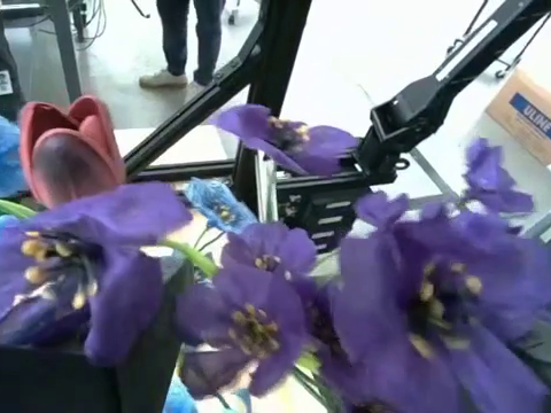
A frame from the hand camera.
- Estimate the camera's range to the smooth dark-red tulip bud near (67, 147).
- Estimated at 117 mm.
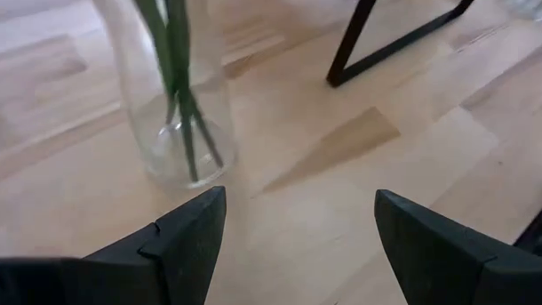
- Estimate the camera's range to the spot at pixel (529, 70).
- Estimated at 271 mm.
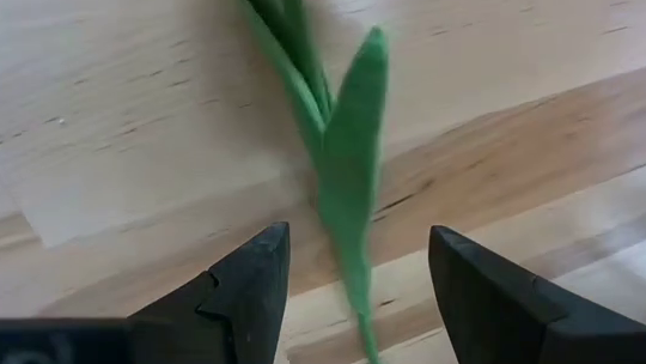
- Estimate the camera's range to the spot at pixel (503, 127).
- Estimated at 124 mm.
